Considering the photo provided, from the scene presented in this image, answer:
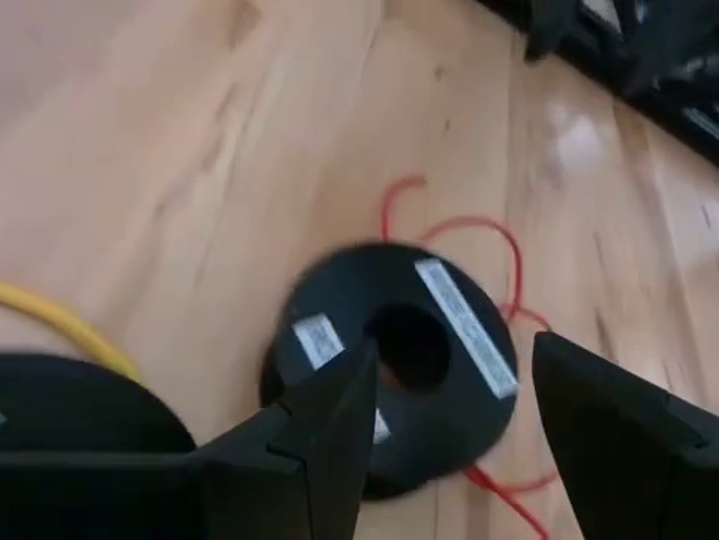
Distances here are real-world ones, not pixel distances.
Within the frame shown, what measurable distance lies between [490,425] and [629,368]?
0.131 m

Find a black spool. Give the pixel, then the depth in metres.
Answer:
[403,353], 0.142 metres

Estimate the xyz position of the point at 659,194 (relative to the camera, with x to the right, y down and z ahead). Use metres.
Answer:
(0.210, -0.053, 0.319)

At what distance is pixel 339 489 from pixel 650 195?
1.041ft

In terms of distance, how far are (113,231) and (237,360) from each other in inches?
2.03

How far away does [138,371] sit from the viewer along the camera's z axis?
0.427 feet

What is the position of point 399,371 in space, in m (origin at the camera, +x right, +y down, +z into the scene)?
(0.012, 0.030, 0.142)

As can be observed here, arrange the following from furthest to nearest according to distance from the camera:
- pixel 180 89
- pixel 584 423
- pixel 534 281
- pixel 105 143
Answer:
pixel 534 281 → pixel 180 89 → pixel 105 143 → pixel 584 423

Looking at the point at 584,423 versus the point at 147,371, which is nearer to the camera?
the point at 584,423

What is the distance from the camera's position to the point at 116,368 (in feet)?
0.416

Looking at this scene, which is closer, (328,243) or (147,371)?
(147,371)

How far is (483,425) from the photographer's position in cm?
12.1

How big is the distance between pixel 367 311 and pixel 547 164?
0.628 ft

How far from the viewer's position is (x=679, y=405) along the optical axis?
68 millimetres

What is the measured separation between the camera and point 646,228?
286 millimetres

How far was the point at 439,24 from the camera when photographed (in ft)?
0.967

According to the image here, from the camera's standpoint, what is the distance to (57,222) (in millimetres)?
141

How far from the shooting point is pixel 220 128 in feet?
0.595
